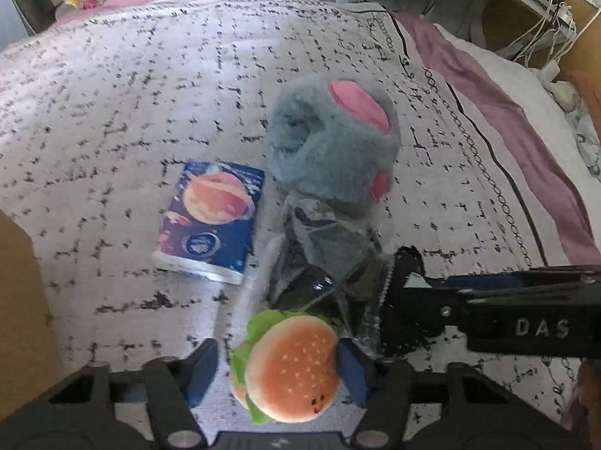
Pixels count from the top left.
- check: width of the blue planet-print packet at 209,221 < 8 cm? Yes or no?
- yes
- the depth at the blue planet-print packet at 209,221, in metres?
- approximately 0.173 m
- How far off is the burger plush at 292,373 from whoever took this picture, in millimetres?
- approximately 119 mm
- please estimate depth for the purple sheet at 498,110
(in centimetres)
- approximately 32.2 cm
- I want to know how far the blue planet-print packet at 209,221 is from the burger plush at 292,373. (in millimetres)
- approximately 96 mm
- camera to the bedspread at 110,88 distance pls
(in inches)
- approximately 10.5 in
